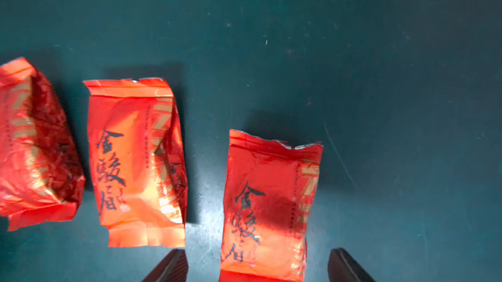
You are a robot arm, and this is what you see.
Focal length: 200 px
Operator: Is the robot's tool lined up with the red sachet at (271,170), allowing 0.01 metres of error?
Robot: No.
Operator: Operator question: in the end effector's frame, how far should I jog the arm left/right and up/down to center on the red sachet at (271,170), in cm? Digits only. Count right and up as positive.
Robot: [1.0, 2.4]
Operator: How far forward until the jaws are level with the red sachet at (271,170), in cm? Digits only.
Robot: 3.8
